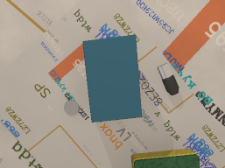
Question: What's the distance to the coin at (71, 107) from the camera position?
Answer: 13.5 inches.

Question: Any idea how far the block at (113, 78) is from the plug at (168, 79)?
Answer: 3.4 inches.

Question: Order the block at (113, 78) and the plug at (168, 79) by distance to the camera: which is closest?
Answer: The block.

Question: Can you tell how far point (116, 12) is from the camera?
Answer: 13.3 inches.

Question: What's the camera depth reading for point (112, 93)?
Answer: 11.0 inches.

